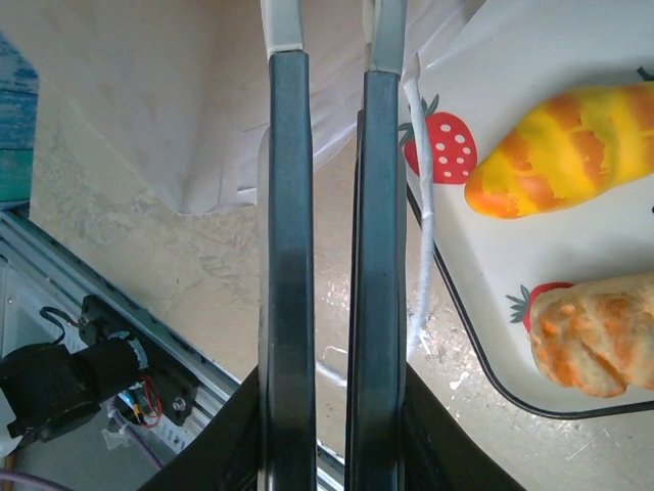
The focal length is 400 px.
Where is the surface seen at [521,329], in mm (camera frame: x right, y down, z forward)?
(131, 58, 267)

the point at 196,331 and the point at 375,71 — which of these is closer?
the point at 375,71

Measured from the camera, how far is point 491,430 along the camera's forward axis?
0.293 meters

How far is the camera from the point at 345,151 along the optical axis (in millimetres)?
311

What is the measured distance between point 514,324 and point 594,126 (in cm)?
13.3

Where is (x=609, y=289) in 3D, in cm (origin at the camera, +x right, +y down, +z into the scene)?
(15.4, 2.5, 21.6)

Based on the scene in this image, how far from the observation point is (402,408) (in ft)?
0.256

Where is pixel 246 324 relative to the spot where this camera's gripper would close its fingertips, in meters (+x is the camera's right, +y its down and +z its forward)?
(-0.080, 0.047, 0.295)

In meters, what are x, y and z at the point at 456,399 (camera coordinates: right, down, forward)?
(0.098, 0.118, 0.302)

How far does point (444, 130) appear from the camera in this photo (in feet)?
0.885

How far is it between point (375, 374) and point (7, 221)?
0.702m

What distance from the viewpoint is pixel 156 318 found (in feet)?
1.493

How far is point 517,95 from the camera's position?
24.7 cm

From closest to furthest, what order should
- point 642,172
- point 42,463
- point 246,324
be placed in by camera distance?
point 642,172, point 246,324, point 42,463

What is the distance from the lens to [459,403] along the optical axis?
0.990ft

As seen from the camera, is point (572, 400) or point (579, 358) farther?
point (572, 400)

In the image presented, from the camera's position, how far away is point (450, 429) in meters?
0.067

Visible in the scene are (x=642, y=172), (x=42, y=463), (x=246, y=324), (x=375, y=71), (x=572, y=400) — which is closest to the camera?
(x=375, y=71)

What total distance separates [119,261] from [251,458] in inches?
18.05

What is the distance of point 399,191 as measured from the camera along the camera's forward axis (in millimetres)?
80

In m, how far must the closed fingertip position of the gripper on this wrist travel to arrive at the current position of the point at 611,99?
0.205

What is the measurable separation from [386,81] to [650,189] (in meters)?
0.222

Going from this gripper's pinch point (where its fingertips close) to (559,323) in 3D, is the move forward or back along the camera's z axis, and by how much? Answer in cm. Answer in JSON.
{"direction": "forward", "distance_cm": 12.3}

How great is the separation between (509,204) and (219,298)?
28.6 cm

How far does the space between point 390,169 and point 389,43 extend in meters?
0.027

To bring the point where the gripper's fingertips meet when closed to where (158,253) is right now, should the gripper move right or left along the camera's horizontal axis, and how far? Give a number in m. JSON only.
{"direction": "left", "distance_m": 0.184}

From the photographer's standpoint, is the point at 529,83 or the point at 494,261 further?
the point at 494,261
